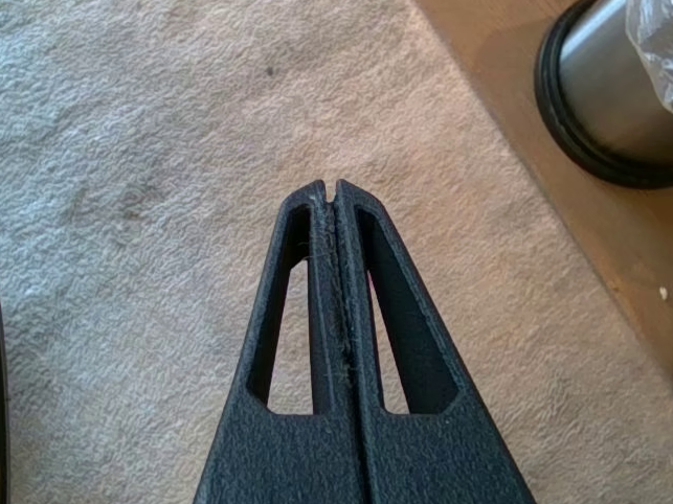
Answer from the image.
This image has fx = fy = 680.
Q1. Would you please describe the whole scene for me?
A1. A dark two-fingered gripper with its fingers together points over a pale, textured carpet or rug. To the right is a brown, wood-like floor, where a silvery cylindrical container with a black base and some clear plastic is partly in view. A thin dark edge of something can also be seen at the far left.

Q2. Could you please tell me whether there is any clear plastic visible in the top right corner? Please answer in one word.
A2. Yes

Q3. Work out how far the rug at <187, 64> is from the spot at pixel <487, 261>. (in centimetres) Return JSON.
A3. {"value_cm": 37.5}

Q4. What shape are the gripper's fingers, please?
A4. The fingers are long and tapered, narrowing towards their tips, with an elongated opening through each one.

